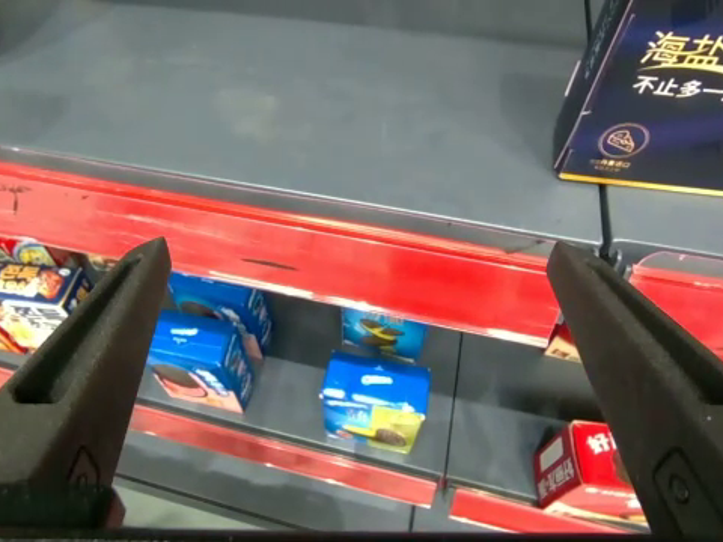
**Question:** Give me the range from the camera to the dark box at (x=692, y=98).
A. 116 mm B. 188 mm
**Answer:** B. 188 mm

**Question:** What's the depth of the spot at (x=452, y=362) in this frame?
A. 1820 mm B. 903 mm C. 636 mm D. 1282 mm
**Answer:** C. 636 mm

**Question:** What depth does the camera see the spot at (x=490, y=327) at?
A. 387 mm B. 1114 mm C. 657 mm D. 228 mm
**Answer:** D. 228 mm

**Question:** depth of the spot at (x=249, y=318)
A. 562 mm B. 116 mm C. 53 mm D. 256 mm
**Answer:** A. 562 mm

**Question:** need distance the dark box at (x=692, y=98) to the spot at (x=202, y=56)
A. 78 mm B. 426 mm C. 137 mm D. 242 mm
**Answer:** D. 242 mm

